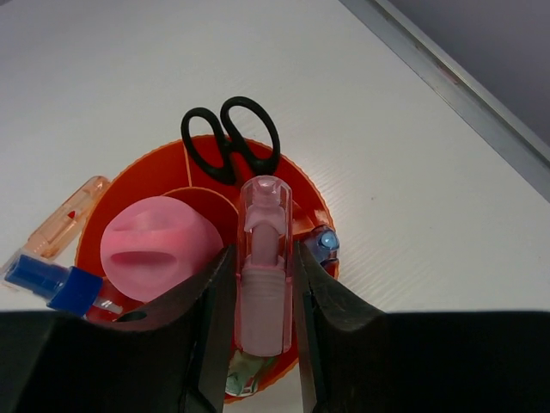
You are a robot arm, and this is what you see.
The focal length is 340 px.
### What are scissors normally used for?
They are used for cutting things such as paper or thread.

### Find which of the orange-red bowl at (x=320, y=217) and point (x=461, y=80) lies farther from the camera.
point (x=461, y=80)

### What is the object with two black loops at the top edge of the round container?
It is a pair of scissors.

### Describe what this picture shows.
A dark gripper holds a clear pinkish tube-like item above a round orange-red container of small objects, including black-handled scissors, on a pale surface.

